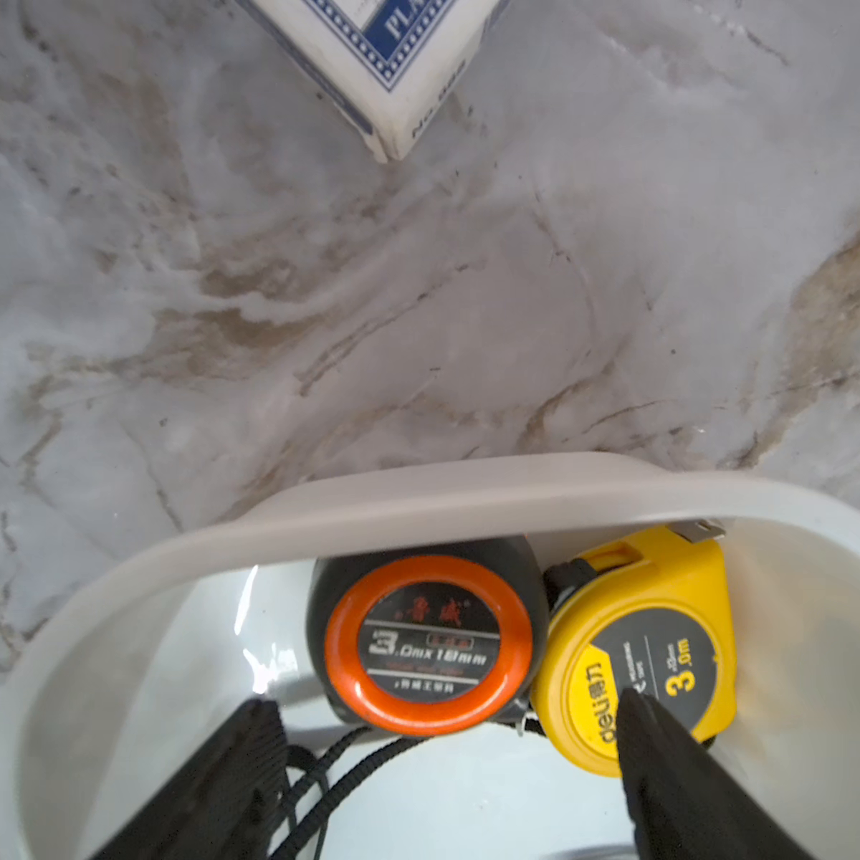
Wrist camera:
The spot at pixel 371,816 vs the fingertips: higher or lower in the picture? Lower
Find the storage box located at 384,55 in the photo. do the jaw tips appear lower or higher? Lower
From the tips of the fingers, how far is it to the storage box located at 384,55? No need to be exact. About 12cm
